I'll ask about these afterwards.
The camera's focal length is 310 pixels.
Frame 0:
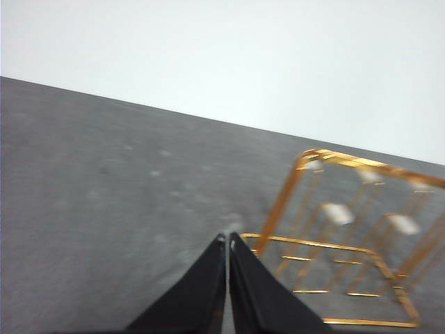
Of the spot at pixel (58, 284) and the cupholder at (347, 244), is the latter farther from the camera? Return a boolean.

true

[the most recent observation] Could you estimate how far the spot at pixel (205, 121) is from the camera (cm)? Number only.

75.9

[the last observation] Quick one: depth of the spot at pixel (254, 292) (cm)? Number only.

8.0

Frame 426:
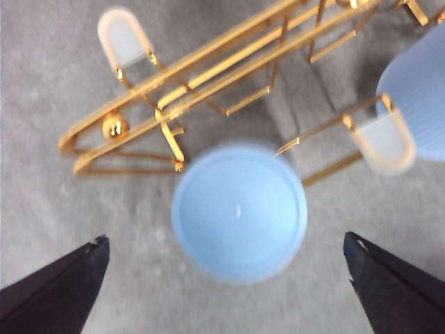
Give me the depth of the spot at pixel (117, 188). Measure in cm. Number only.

30.0

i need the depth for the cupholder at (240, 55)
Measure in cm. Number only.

28.1

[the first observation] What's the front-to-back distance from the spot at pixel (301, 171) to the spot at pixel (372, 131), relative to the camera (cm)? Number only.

56.1

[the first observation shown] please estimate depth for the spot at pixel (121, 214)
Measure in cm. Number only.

42.0

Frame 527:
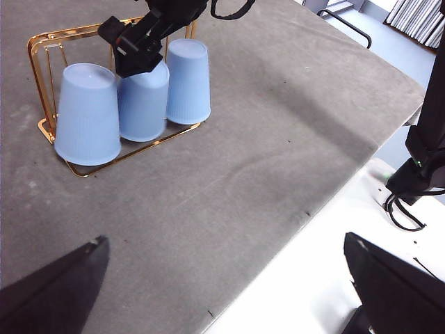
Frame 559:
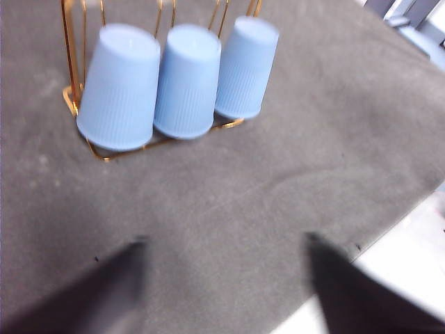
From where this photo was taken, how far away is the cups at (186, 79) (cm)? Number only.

33.0

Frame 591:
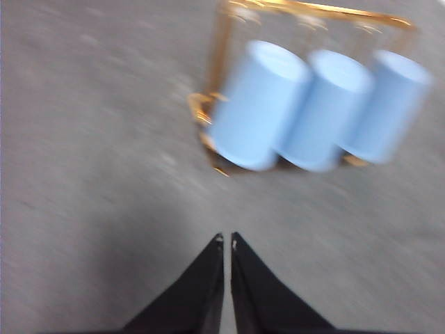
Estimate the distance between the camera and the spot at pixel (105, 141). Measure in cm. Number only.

37.8

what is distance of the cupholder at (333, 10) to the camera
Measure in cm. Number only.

32.1

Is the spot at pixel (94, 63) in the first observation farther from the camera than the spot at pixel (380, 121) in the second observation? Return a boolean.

true

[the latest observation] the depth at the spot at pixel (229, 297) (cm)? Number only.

30.9

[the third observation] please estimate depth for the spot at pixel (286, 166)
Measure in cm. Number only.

56.6

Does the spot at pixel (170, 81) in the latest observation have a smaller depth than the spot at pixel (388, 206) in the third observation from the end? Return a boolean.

true

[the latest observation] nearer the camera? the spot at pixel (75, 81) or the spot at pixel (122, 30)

spot at pixel (75, 81)

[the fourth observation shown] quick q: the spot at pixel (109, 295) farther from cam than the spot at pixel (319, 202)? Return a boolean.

false

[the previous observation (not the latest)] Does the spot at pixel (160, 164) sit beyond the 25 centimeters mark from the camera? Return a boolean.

true

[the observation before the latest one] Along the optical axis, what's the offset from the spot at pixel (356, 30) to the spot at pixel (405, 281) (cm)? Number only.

-39.5

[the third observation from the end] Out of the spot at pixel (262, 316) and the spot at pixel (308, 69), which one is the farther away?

spot at pixel (308, 69)

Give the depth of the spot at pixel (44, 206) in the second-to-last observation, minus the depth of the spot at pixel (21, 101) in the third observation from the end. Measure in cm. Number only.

-17.8

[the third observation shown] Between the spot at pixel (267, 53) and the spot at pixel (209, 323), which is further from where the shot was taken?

spot at pixel (267, 53)

